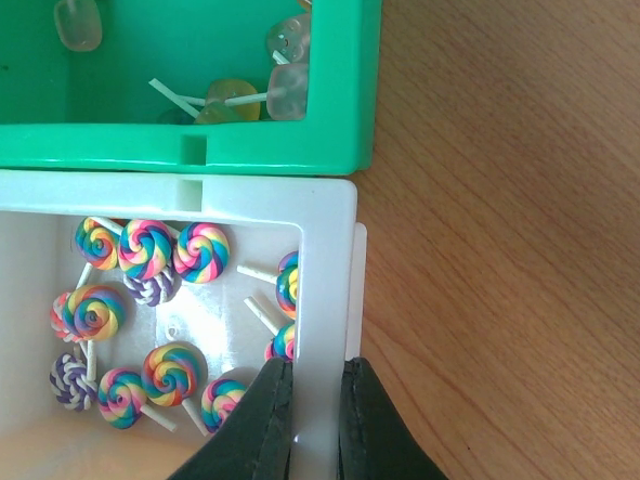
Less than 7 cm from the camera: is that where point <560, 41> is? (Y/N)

N

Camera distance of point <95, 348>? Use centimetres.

18.7 cm

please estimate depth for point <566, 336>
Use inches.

5.6 in

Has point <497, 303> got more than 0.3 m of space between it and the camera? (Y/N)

N

